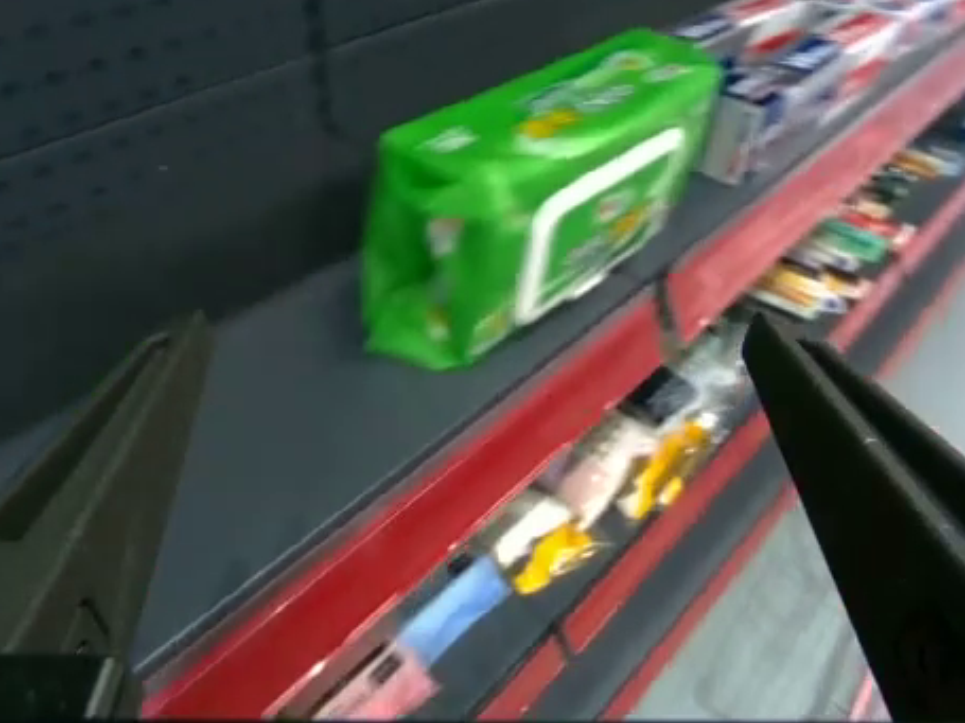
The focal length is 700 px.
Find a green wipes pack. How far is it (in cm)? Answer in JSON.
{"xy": [537, 191], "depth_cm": 28.3}
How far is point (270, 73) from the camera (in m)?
0.513
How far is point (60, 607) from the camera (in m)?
0.075
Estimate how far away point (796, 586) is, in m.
1.205
